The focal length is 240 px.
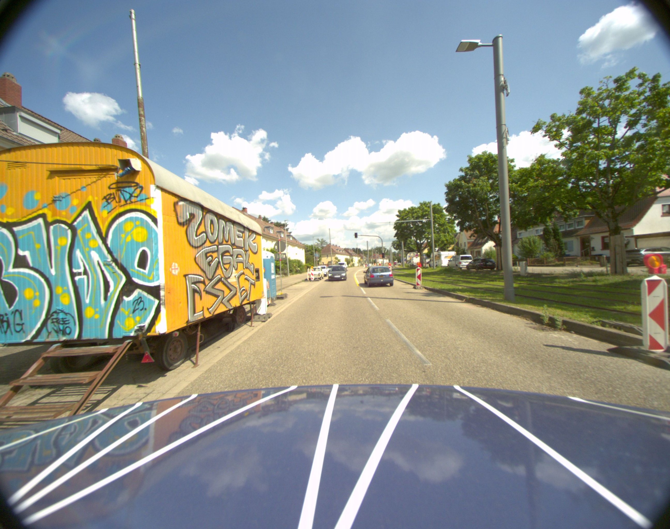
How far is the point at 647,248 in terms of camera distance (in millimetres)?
22974

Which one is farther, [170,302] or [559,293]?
[559,293]

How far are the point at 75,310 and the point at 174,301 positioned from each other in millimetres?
989

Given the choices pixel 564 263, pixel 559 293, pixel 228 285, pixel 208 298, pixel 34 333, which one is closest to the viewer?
pixel 34 333

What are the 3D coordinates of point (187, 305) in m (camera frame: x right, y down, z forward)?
(-2.18, 0.56, 3.45)

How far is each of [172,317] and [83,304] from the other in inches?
35.6

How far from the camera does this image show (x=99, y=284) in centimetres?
279

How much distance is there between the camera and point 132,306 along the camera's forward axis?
2784 mm

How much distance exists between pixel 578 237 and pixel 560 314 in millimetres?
32536

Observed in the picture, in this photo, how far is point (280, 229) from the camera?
50647 mm

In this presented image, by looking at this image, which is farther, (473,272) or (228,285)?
(473,272)

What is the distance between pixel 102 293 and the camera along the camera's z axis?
279 centimetres

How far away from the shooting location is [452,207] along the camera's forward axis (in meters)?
23.0

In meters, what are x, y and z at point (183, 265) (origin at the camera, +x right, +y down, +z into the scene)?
(-2.20, -0.02, 3.39)

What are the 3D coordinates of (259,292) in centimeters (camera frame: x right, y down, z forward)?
(-214, 70, 653)

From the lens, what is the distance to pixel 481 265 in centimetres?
2574

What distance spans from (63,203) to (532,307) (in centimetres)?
1104

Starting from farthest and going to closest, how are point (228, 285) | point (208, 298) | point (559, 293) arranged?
1. point (559, 293)
2. point (228, 285)
3. point (208, 298)

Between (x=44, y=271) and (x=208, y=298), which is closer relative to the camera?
(x=44, y=271)

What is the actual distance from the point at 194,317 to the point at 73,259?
151 cm

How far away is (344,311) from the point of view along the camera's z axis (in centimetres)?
861

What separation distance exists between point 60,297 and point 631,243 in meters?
38.4

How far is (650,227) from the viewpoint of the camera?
75.3 ft
